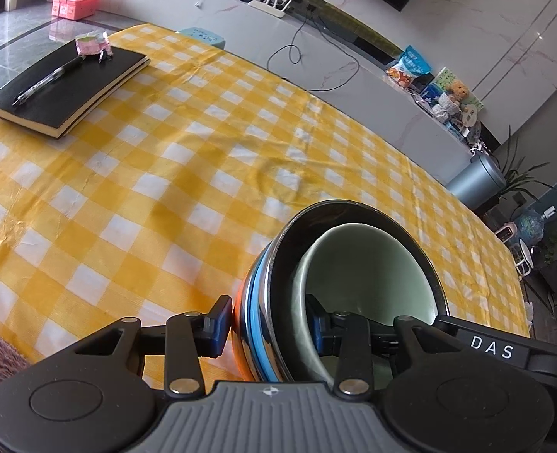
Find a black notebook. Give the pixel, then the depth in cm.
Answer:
(68, 91), 24.2 cm

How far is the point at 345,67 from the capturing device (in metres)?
1.328

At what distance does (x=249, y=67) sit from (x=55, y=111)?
1.214 ft

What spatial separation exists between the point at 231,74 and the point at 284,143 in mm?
177

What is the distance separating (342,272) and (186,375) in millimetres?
117

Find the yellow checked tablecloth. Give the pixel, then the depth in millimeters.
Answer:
[153, 191], 256 millimeters

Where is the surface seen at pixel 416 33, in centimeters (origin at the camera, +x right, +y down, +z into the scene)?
(80.9, -112.2, 125.3)

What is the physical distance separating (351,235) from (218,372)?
14.4cm

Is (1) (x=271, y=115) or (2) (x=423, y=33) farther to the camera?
(2) (x=423, y=33)

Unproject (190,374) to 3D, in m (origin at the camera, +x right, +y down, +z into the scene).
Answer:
(-0.022, 0.037, 0.064)

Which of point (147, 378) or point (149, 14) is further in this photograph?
point (149, 14)

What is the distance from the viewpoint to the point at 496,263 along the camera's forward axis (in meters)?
0.571

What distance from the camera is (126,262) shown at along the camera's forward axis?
211 millimetres

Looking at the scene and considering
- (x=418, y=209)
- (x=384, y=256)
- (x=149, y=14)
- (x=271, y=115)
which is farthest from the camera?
(x=149, y=14)

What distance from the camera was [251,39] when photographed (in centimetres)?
129.6

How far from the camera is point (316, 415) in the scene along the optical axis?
0.050 m

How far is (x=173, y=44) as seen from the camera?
43.3cm

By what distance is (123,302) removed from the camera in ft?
0.634

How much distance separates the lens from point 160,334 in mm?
91
